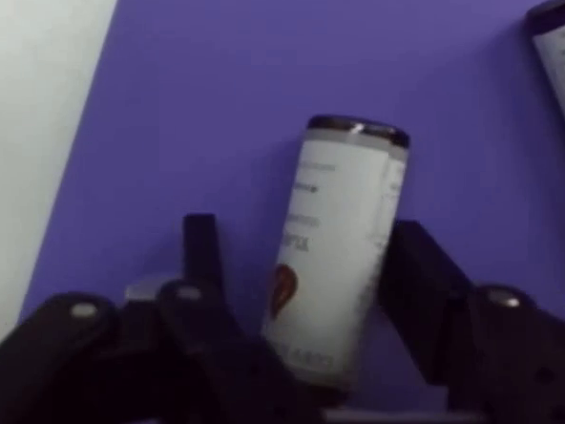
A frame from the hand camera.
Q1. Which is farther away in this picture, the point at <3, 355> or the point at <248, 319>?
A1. The point at <248, 319>

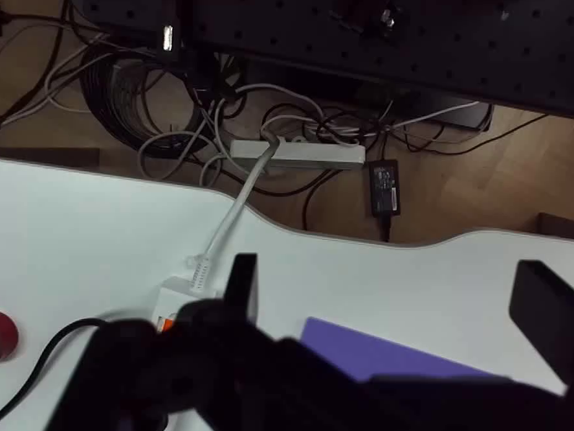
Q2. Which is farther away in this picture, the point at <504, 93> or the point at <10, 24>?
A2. The point at <10, 24>

